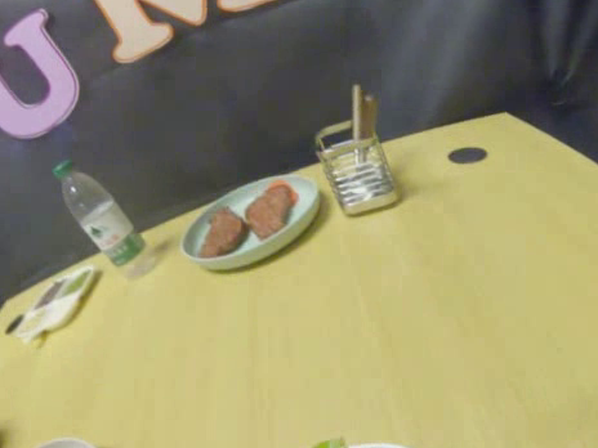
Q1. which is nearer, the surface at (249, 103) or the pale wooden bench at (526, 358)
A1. the pale wooden bench at (526, 358)

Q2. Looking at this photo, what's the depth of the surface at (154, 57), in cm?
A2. about 74.5 centimeters

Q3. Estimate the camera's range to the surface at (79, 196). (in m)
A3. about 0.579 meters

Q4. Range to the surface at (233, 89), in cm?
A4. about 78.1 centimeters

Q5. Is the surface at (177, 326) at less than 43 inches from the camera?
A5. yes

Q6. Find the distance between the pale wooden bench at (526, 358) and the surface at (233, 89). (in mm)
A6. about 723 millimeters

